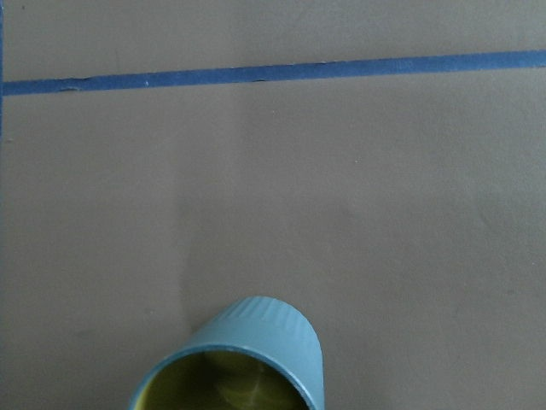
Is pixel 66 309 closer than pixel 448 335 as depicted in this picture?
No

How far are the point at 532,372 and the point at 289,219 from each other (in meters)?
0.16

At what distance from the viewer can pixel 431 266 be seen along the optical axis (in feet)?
0.75

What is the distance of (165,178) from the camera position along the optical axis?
0.25 m

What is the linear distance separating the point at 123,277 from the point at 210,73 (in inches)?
5.50

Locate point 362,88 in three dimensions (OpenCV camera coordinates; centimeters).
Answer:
(5.2, -6.8, 23.4)

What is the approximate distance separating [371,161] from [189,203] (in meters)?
0.11

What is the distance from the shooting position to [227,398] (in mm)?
236

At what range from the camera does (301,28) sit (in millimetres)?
238

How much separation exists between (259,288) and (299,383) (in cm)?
9.2

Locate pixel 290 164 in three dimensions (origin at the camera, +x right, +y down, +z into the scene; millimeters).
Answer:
(10, -24, 239)

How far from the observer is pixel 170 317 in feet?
0.81

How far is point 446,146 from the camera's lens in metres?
0.23

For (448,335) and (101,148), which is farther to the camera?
(101,148)

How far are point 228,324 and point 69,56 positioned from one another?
199 mm

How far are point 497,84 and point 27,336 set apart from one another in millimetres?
331

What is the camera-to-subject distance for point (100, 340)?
0.25 metres

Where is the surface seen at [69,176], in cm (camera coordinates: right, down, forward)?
(-13.2, -1.8, 25.5)

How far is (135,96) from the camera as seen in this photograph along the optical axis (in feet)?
0.82

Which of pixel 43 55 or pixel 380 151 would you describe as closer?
pixel 380 151

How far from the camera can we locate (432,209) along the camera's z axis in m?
0.23
